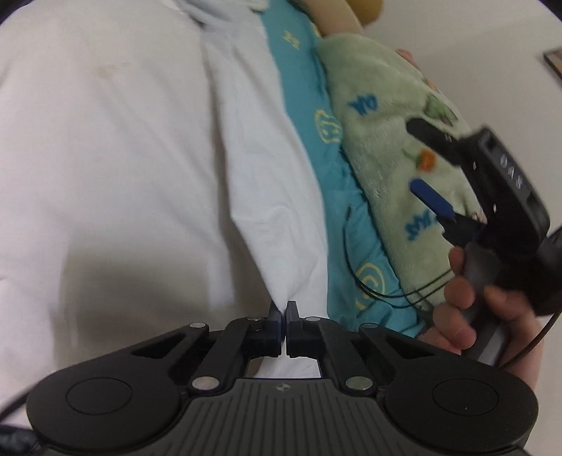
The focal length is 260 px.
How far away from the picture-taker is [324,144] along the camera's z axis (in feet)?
1.24

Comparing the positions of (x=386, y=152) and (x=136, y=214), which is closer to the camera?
(x=136, y=214)

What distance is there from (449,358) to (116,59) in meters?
0.29

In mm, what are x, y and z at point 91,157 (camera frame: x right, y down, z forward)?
(-129, -58, 133)

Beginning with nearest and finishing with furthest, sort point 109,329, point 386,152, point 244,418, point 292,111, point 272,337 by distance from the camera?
point 244,418
point 272,337
point 109,329
point 292,111
point 386,152

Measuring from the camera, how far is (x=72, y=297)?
119mm

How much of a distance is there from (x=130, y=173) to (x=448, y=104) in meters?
0.56

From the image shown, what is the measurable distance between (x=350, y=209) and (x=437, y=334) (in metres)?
0.27

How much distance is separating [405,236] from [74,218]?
0.43 m

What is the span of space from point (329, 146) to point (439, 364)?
36.8 centimetres

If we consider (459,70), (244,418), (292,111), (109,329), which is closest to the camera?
(244,418)

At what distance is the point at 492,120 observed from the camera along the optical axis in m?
0.66

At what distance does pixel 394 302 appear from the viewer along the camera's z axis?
1.338 ft

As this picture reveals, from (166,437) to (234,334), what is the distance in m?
0.05

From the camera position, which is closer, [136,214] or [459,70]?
[136,214]

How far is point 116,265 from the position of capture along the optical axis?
13.9cm

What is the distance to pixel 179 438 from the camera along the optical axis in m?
0.04

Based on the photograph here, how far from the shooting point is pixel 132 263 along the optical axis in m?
0.15

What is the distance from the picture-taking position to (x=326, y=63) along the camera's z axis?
0.40 metres

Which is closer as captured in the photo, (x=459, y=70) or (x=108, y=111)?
(x=108, y=111)

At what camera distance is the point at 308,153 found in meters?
0.34

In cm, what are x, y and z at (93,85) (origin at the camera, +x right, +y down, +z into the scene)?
(-15.2, -12.7, 13.5)

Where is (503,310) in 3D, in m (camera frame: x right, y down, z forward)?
(0.151, 0.046, 0.128)
